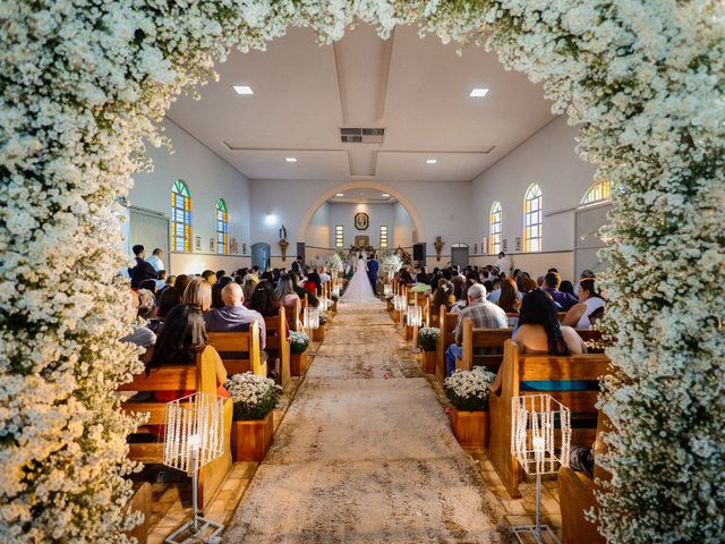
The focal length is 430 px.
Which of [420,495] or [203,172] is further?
[203,172]

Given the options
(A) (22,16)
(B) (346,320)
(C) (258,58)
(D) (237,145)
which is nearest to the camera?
(A) (22,16)

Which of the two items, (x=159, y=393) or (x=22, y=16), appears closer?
(x=22, y=16)

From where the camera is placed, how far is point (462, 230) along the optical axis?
17.7 m

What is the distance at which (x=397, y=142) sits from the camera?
11.7m

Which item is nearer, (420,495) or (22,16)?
(22,16)

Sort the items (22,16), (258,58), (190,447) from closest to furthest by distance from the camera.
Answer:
(22,16)
(190,447)
(258,58)

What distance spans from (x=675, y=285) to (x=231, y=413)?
9.16 feet

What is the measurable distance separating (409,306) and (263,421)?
4.76 meters

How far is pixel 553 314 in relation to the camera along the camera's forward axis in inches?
113

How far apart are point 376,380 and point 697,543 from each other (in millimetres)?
3751

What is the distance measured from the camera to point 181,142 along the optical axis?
1075 cm

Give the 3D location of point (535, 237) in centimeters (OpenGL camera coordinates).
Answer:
(482, 96, -1193)

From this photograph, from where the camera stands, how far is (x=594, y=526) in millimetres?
1935

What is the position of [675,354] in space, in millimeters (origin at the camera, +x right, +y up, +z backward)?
(1161, -304, -1583)

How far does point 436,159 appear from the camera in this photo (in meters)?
13.6

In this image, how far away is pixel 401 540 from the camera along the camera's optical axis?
228cm

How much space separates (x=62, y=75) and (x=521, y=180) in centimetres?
1228

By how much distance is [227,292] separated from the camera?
4109mm

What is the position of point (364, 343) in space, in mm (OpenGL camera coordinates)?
(29, -1227, -7285)

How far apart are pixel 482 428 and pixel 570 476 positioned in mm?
1267

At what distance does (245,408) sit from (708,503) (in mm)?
2695

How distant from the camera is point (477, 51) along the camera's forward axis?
21.1 ft
